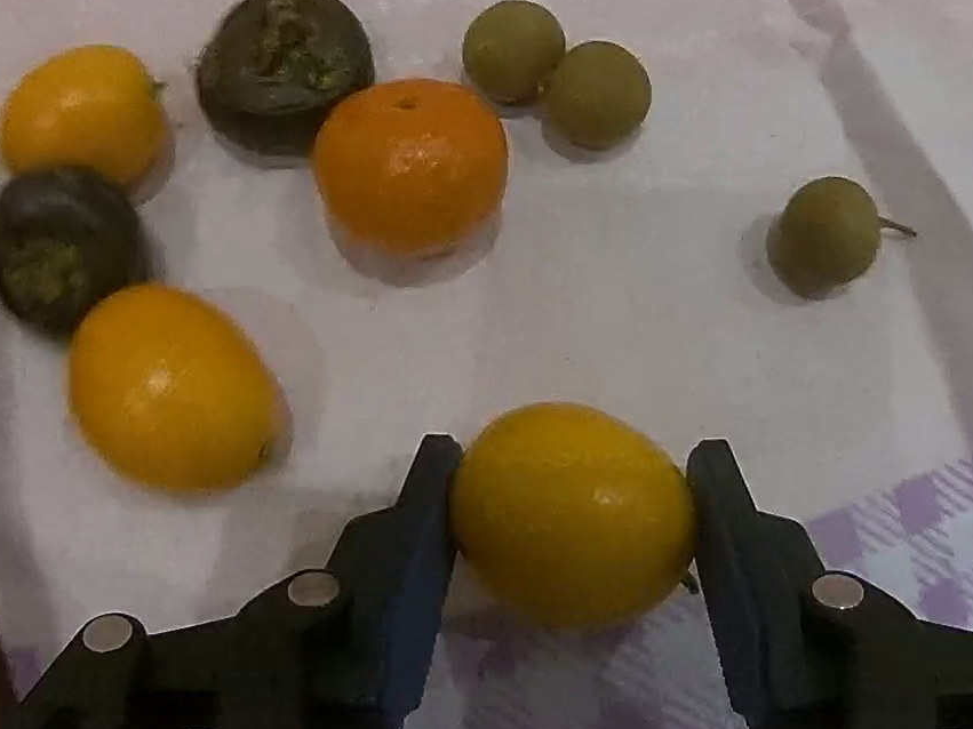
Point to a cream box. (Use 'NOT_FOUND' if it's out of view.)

NOT_FOUND

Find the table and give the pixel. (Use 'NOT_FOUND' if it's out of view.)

(x=856, y=415)

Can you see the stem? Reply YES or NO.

YES

